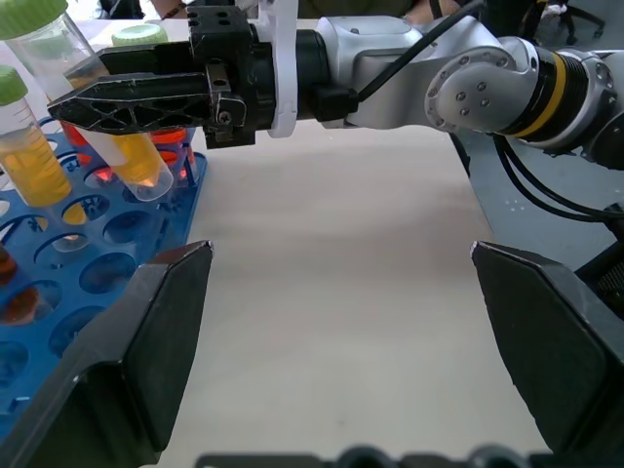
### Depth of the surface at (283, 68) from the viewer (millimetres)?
approximately 191 mm

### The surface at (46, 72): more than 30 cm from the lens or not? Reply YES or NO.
NO

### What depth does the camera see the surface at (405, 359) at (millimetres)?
approximately 212 mm

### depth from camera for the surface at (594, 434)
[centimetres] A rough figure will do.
approximately 6 cm

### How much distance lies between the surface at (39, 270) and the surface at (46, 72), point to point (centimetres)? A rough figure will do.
approximately 10 cm

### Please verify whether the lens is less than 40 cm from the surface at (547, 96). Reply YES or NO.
YES

